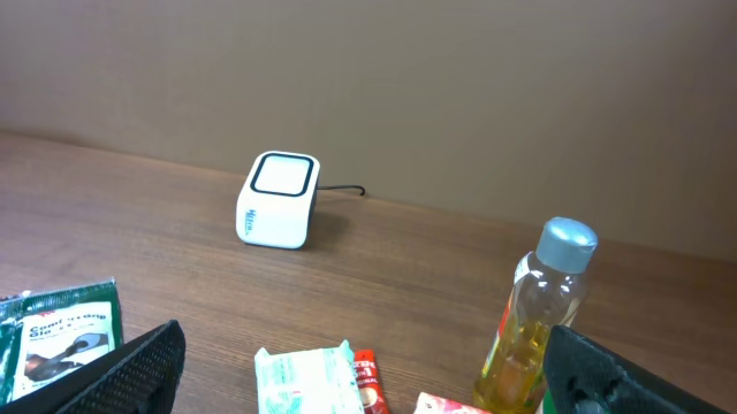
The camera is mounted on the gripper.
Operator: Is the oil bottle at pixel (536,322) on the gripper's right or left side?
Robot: Right for the oil bottle at pixel (536,322).
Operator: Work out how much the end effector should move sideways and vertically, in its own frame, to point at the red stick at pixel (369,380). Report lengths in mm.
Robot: The alignment correction needed for the red stick at pixel (369,380) in gripper coordinates is 2 mm right and 179 mm down.
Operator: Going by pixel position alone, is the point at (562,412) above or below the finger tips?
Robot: The point at (562,412) appears below the finger tips in the image.
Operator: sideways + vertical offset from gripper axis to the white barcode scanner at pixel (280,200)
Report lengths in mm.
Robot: The gripper should go 106 mm left and 113 mm down.
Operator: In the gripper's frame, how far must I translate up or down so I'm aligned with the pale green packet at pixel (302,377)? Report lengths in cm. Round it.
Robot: For the arm to point straight at the pale green packet at pixel (302,377), its up/down shift in the tool frame is 15 cm down.
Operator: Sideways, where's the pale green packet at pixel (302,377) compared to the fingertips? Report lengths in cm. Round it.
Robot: Estimate: 5 cm left.
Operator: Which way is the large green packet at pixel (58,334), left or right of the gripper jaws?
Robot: Easy: left.
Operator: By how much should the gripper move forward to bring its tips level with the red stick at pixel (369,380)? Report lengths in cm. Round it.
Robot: Still 14 cm.
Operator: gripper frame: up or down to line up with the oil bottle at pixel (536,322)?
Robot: In gripper coordinates, the vertical direction toward the oil bottle at pixel (536,322) is down.
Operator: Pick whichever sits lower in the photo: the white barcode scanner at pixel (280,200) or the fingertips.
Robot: The fingertips are lower in the photo.
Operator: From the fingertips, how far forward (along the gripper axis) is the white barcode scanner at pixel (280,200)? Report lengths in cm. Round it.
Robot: About 35 cm along the axis.
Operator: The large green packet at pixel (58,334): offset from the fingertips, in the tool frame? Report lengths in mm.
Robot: The TCP reaches the large green packet at pixel (58,334) after a tool-frame translation of 249 mm left, 148 mm down and 156 mm forward.
